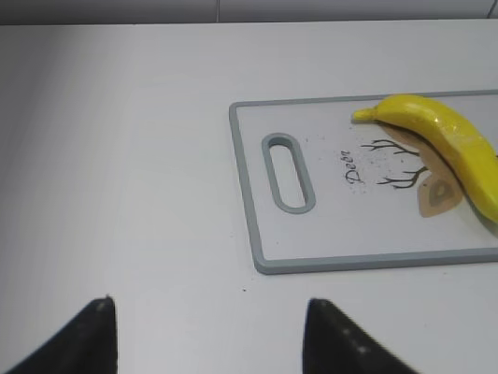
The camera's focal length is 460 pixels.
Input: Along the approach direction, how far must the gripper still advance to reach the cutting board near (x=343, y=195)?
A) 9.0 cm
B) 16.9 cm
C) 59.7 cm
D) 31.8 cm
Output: D
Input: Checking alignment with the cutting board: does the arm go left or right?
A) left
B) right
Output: B
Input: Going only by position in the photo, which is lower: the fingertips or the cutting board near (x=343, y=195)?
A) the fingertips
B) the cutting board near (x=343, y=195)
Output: A
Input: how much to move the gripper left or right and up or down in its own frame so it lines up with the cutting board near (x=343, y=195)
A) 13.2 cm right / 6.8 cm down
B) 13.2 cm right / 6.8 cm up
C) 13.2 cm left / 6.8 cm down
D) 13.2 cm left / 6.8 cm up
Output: A
